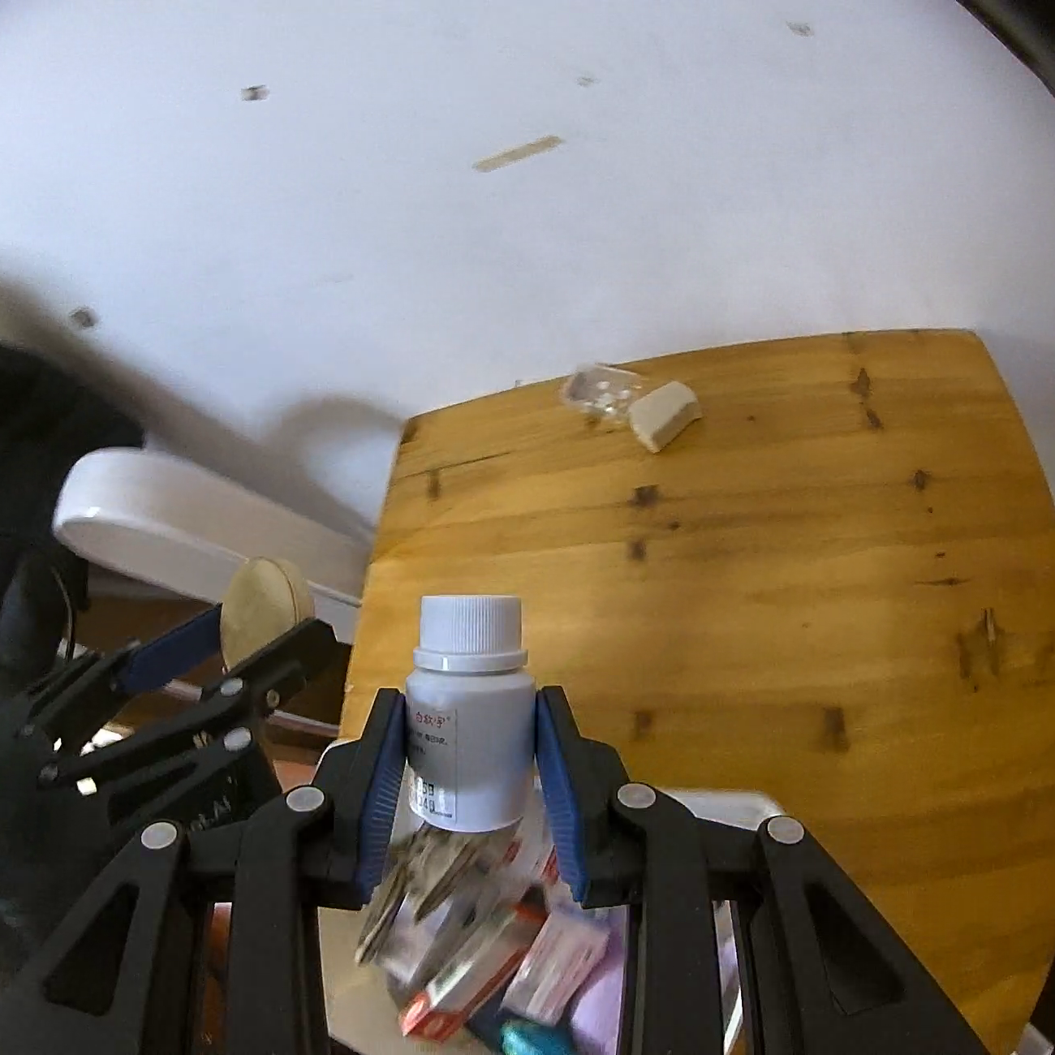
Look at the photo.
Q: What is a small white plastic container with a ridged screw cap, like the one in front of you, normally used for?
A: It is normally used for storing pills or tablets.
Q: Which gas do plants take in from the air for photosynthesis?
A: Carbon dioxide
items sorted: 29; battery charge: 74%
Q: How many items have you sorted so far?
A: 29 items
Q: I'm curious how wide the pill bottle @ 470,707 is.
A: Approximately 3cm
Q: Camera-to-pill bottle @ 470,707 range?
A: Approximately 10cm
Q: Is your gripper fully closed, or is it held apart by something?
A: It is partly open, with its jaws closed around an object.
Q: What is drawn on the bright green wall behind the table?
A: The wall is white, not green.
